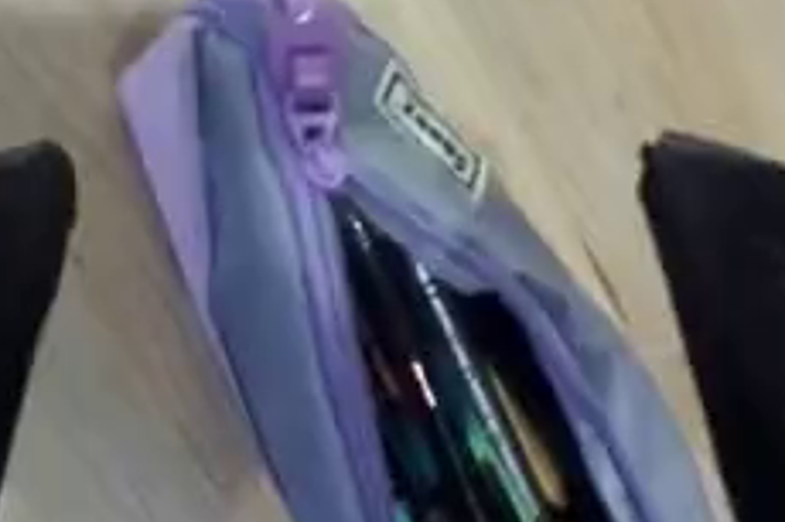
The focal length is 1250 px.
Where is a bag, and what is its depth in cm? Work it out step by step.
Position in the image: (302, 151)
Edge pixels: (268, 455), (563, 269)
Size in the image = sqrt((563 - 268)^2 + (455 - 269)^2) = 349 px
True size ≈ 8.4 cm
Distance from the camera = focal length * true size / size in the image = 1250 * 8.4 / 349 = 30.1 cm
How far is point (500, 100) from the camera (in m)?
0.388
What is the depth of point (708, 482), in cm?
41.0
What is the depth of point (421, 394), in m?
0.331
